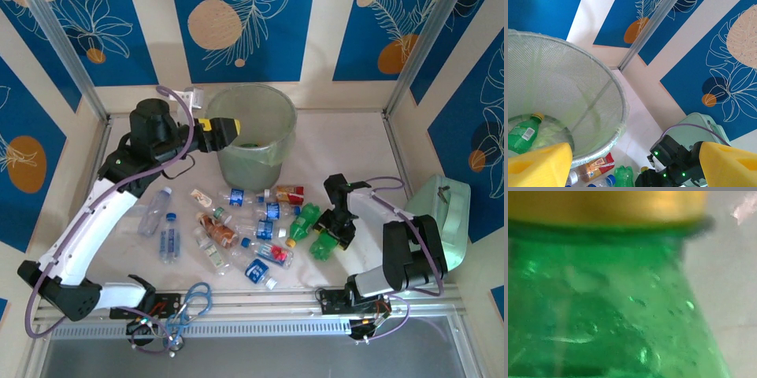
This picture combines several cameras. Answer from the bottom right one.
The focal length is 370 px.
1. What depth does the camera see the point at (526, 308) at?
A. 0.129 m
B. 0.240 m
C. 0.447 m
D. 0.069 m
D
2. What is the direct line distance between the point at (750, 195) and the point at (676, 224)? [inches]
0.7 in.
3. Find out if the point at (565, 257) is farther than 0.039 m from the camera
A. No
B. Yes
B
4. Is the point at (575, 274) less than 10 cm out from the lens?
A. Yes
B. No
A
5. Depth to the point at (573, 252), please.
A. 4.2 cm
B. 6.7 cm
B
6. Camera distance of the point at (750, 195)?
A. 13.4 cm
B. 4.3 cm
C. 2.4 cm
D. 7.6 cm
D
